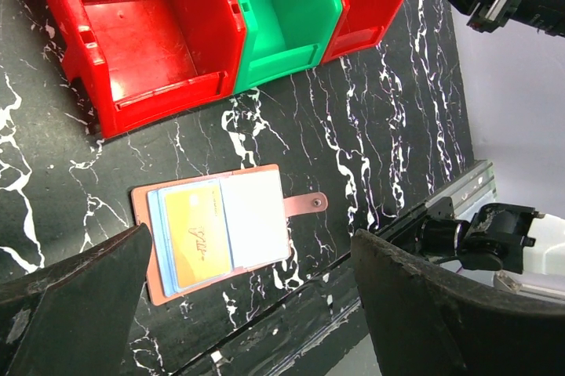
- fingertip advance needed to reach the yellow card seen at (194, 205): 0.105 meters.
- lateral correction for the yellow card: Left.
